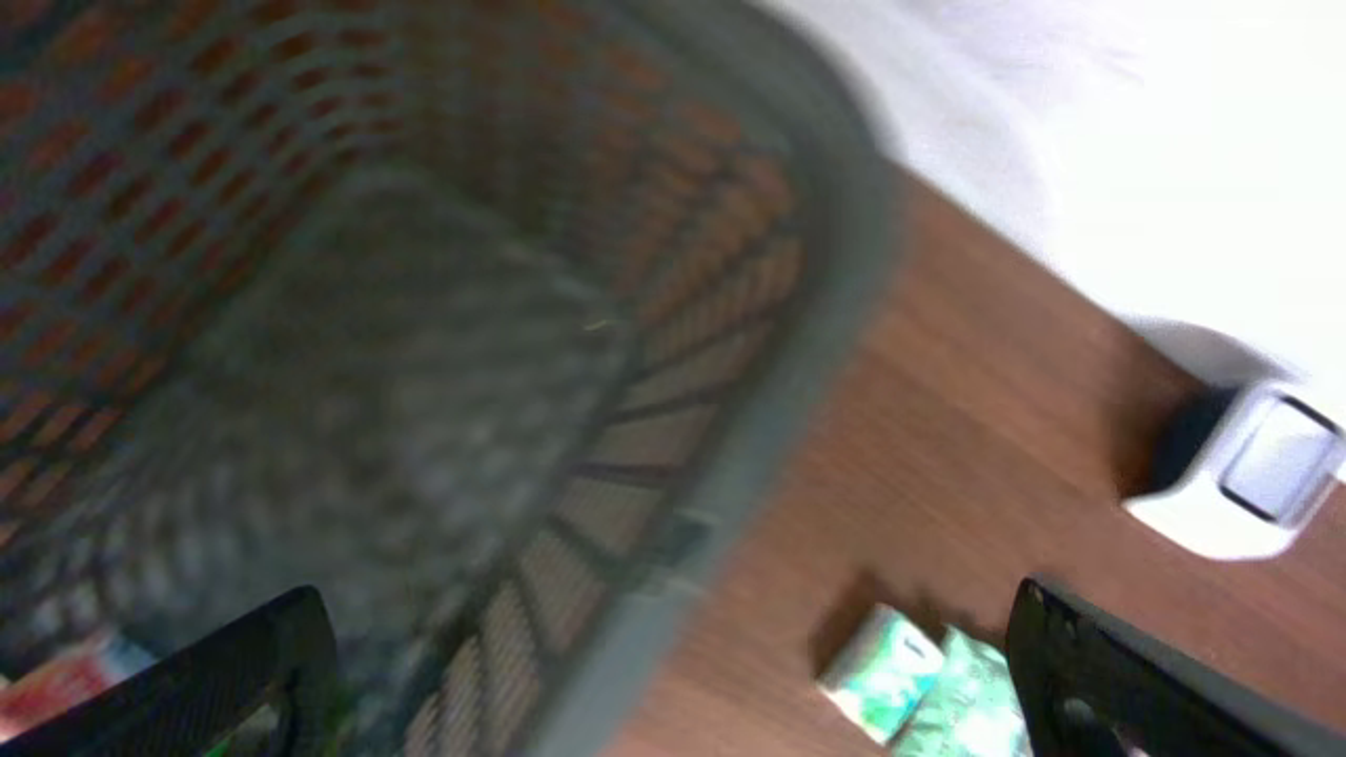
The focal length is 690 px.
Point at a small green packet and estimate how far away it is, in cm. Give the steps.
Pixel: (880, 676)
Opposite edges: (849, 718), (917, 629)
Span in the image = √((917 - 849)² + (718 - 629)²) = 112 px
True span ≈ 7.4 cm
Distance from the camera = focal length × true span / span in the image = 690 × 7.4 / 112 = 45.6 cm
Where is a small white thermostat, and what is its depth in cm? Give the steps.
Pixel: (1250, 459)
Opposite edges: (1192, 552), (1294, 387)
Span in the image = √((1294 - 1192)² + (552 - 387)²) = 194 px
True span ≈ 14.6 cm
Distance from the camera = focal length × true span / span in the image = 690 × 14.6 / 194 = 51.9 cm
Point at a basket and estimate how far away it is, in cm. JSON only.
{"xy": [446, 251], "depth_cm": 43.6}
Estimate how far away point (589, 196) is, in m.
0.353
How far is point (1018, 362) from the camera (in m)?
0.550
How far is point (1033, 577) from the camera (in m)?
0.521
